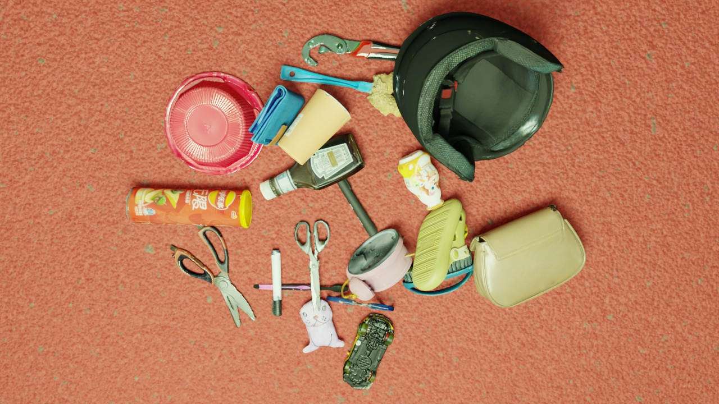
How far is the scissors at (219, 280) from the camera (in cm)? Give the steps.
Edge pixels: (199, 230), (239, 326)
Actual size across the line of sight ≈ 20.6 cm
Size in pixels = sqrt((239 - 199)^2 + (326 - 230)^2) = 104 px
Focal length ≈ 520 px
Distance = focal length * actual size / size in pixels = 520 * 20.6 / 104 = 103.0 cm
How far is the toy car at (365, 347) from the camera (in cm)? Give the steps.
Edge pixels: (384, 315), (351, 386)
Actual size across the line of sight ≈ 15.5 cm
Size in pixels = sqrt((384 - 351)^2 + (386 - 315)^2) = 78 px
Distance = focal length * actual size / size in pixels = 520 * 15.5 / 78 = 103.3 cm
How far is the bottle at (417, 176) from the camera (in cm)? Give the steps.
Edge pixels: (409, 153), (436, 207)
Actual size across the line of sight ≈ 11.0 cm
Size in pixels = sqrt((436 - 409)^2 + (207 - 153)^2) = 60 px
Distance = focal length * actual size / size in pixels = 520 * 11.0 / 60 = 95.3 cm
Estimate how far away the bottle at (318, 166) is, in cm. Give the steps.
Edge pixels: (265, 199), (357, 146)
Actual size across the line of sight ≈ 19.6 cm
Size in pixels = sqrt((357 - 265)^2 + (199 - 146)^2) = 106 px
Distance = focal length * actual size / size in pixels = 520 * 19.6 / 106 = 96.2 cm
